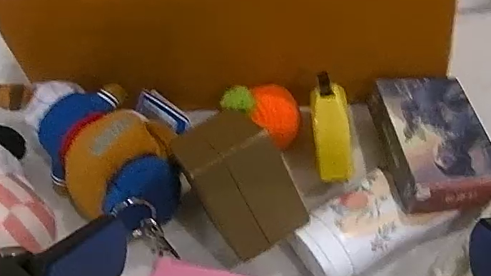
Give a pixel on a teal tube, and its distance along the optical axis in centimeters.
I'd need a view that shows the teal tube, and this one doesn't.
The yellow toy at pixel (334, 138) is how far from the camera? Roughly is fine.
Roughly 27 cm.
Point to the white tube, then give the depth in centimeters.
(355, 238), 25 cm
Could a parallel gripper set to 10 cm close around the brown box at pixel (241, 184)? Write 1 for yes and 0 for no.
1
